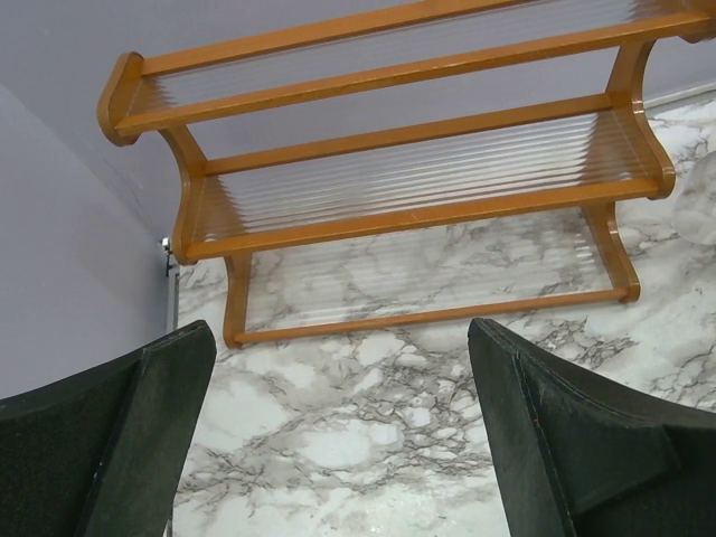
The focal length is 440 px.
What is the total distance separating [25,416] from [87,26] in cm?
53.5

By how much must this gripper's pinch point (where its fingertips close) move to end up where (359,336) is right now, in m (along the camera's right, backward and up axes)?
(0.004, -0.403, -0.059)

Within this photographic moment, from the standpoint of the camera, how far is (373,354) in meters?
0.537

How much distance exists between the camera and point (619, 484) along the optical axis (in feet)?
0.213

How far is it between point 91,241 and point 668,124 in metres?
0.820

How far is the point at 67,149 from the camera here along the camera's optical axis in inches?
21.62

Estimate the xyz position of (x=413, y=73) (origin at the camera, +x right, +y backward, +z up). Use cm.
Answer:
(4.0, -33.9, 15.6)

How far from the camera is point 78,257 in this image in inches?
20.13

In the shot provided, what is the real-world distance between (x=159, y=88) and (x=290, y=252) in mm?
282

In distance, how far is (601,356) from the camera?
487mm

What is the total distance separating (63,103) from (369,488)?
0.560 m

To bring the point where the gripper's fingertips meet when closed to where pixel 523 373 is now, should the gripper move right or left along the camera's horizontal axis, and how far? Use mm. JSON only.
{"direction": "right", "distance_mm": 45}

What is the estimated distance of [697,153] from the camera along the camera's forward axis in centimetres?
60.9

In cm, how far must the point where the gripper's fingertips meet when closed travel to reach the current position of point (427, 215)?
30.4

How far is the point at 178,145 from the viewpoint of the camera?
0.472m

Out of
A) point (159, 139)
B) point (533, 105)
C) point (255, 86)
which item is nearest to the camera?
point (255, 86)

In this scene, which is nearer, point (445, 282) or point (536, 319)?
point (536, 319)

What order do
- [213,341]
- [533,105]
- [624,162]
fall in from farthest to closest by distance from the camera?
[533,105]
[624,162]
[213,341]

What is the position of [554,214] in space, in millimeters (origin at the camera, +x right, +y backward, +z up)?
(263, -598, 82)

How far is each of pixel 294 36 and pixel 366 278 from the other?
30.5 centimetres

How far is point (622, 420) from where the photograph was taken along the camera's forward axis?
66mm

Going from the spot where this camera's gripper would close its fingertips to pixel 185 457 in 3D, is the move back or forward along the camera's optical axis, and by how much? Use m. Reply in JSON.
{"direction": "back", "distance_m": 0.025}

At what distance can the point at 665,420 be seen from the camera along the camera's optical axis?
0.210 feet

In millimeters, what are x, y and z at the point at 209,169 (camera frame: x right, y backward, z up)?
(-185, -531, 127)

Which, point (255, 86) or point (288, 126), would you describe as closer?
point (255, 86)

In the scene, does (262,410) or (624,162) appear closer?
(624,162)

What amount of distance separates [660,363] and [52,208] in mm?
698
